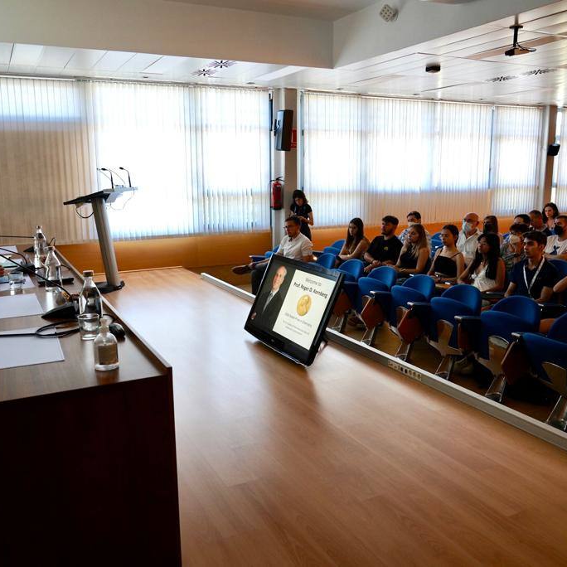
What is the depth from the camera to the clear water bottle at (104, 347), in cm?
226.6
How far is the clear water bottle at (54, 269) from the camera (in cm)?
453.5
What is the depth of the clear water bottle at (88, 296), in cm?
305.5
